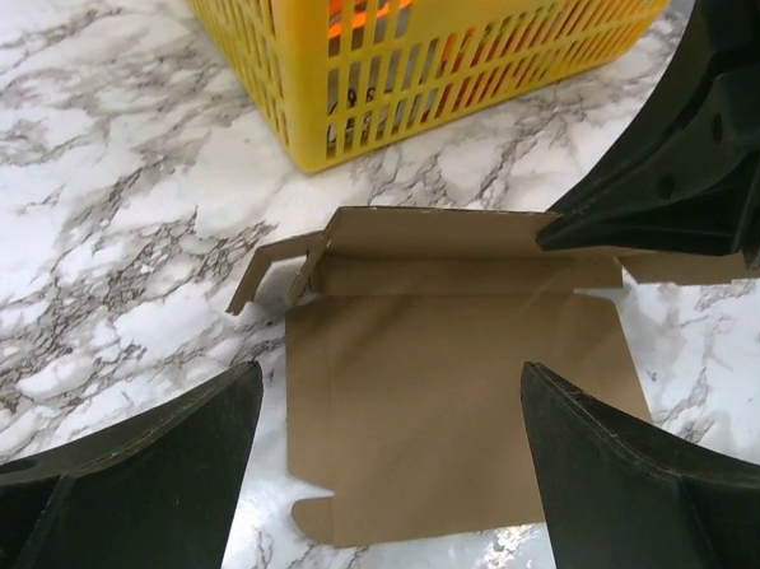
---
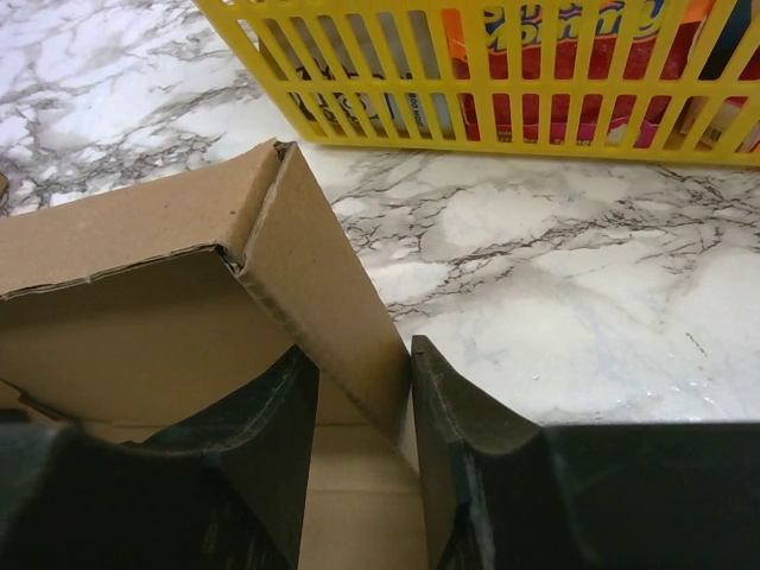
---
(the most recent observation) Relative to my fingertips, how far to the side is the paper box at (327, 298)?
Left: 8mm
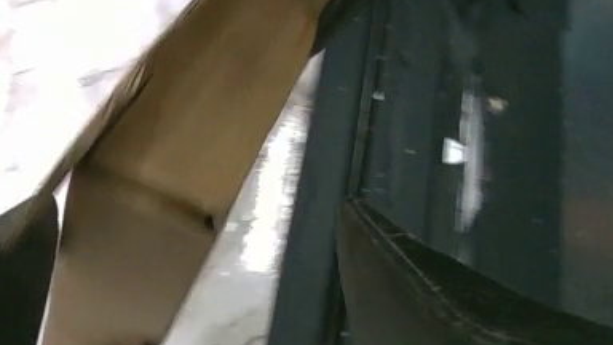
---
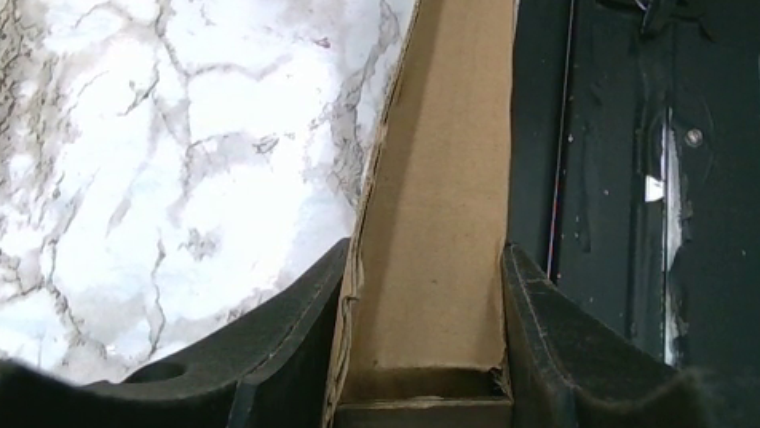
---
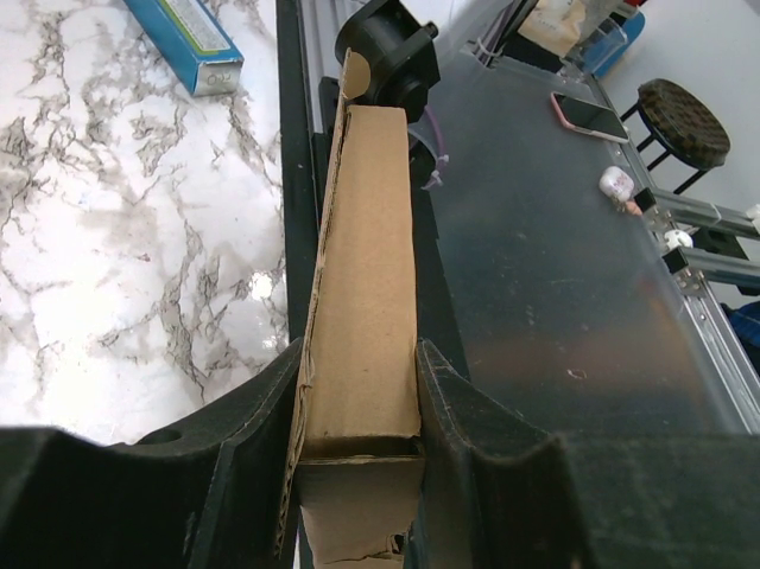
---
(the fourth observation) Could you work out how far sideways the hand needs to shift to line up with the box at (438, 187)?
Right: 2mm
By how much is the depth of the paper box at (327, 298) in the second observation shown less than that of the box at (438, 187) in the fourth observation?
30mm
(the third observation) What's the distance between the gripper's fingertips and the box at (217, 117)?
23mm
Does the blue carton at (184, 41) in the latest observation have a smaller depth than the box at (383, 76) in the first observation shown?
Nope
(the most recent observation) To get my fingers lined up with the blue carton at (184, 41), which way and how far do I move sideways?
Left: 176mm
